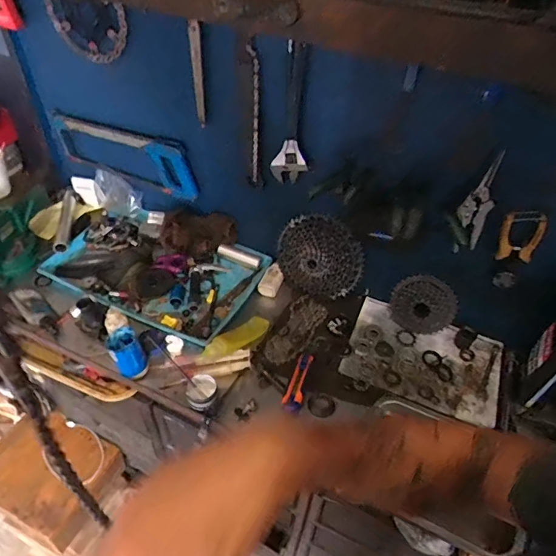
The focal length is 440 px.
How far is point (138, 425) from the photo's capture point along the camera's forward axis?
1054 millimetres

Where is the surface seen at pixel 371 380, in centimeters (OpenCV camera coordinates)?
(18.1, 19.9, 84.9)

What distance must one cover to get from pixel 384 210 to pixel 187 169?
0.45 m

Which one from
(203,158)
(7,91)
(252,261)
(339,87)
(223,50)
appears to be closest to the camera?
(339,87)

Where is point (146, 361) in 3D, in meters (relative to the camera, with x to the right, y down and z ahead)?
(-0.249, 0.158, 0.834)

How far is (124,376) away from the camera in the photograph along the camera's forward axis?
82.0cm

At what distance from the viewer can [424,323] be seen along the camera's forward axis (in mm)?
913

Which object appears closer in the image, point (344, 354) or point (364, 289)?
point (344, 354)

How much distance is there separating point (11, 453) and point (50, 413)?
0.485 feet

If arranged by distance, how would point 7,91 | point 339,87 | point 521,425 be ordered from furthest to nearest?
point 7,91
point 521,425
point 339,87

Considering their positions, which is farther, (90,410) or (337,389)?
(90,410)

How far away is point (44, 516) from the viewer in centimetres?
111.5

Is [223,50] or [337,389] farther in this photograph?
[337,389]

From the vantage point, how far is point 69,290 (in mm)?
975

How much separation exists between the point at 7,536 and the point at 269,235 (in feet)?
4.41

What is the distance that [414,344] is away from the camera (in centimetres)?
92.4

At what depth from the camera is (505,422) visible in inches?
32.70

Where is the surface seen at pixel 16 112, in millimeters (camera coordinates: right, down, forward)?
(-722, -456, 1212)

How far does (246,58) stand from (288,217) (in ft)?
1.08

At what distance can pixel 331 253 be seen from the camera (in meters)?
0.92

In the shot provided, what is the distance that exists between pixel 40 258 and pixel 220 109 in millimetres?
584

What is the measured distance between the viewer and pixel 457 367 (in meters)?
0.89

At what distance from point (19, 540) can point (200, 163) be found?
137.2cm
